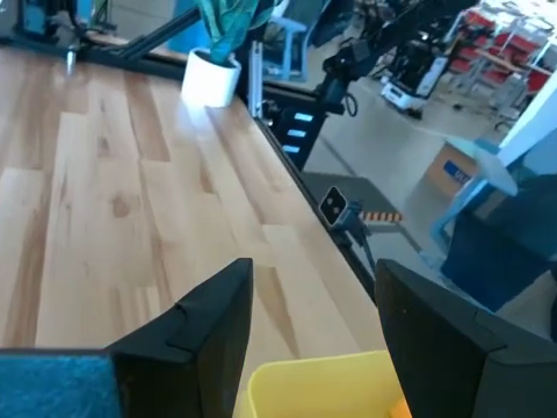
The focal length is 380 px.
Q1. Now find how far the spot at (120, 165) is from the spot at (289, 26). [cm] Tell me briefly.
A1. A string stretched from the spot at (289, 26) to the spot at (120, 165) would measure 216.7 cm.

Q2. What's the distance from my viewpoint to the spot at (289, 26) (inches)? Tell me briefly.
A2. The spot at (289, 26) is at a depth of 91.5 in.

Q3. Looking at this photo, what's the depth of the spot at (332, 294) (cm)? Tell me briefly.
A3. Measured from the camera, the spot at (332, 294) is 40.8 cm away.

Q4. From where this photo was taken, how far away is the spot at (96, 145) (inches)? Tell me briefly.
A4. Relative to the camera, the spot at (96, 145) sits at a depth of 18.9 in.

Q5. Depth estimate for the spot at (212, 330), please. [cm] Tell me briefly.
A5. The z-distance from the camera to the spot at (212, 330) is 6.5 cm.

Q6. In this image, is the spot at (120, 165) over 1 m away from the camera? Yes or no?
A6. No.

